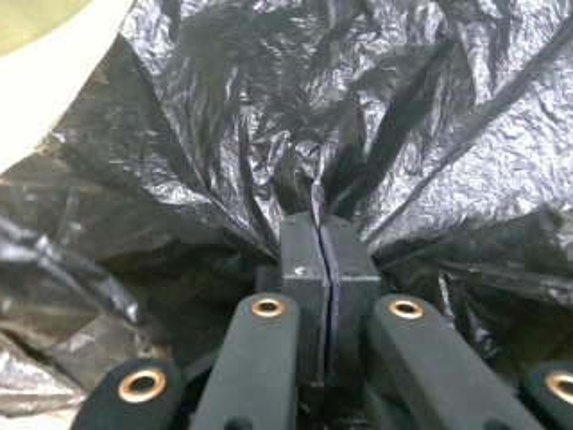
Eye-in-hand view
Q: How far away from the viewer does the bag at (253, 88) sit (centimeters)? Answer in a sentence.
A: The bag at (253, 88) lies at roughly 14.5 cm from the camera.
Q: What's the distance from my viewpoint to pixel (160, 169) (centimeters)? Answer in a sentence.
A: Pixel (160, 169) appears at a camera distance of 12.9 cm.
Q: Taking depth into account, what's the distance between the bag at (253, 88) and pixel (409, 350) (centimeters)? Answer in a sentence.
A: The segment joining the bag at (253, 88) and pixel (409, 350) has a length of 11.3 cm.
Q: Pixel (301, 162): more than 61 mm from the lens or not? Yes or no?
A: Yes
